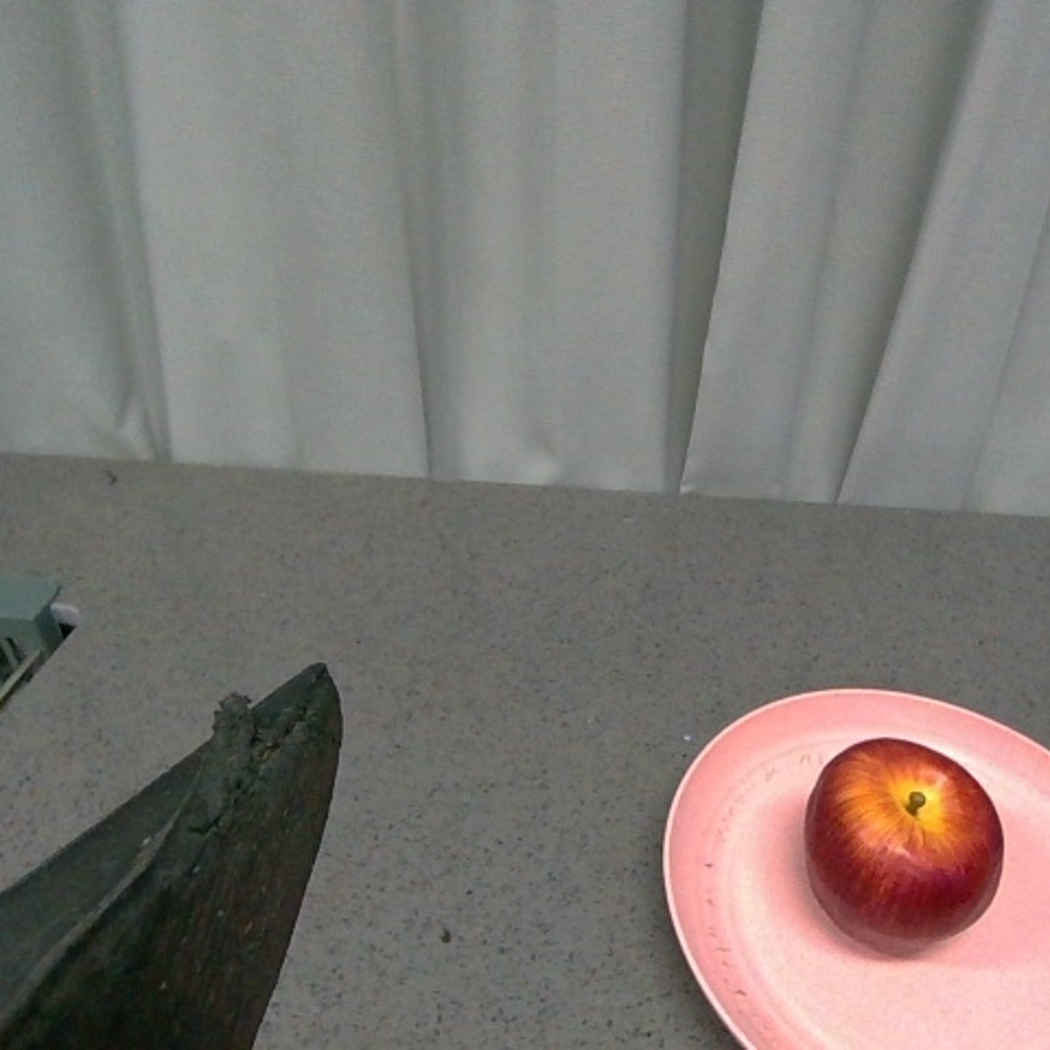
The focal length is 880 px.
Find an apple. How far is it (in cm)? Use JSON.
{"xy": [906, 843], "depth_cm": 33.7}
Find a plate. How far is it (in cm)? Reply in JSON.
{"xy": [1022, 996], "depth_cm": 35.6}
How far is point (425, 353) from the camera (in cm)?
64.9
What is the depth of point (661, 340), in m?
0.631
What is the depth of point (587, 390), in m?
0.654
